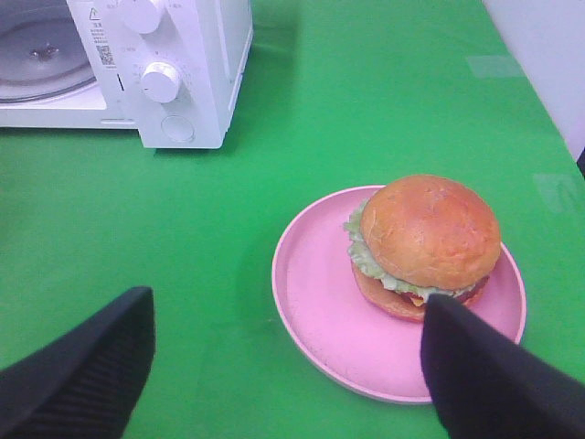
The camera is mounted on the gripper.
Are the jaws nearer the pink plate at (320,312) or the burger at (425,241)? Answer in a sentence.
Of the burger at (425,241) and the pink plate at (320,312), the fingertips are closer to the burger.
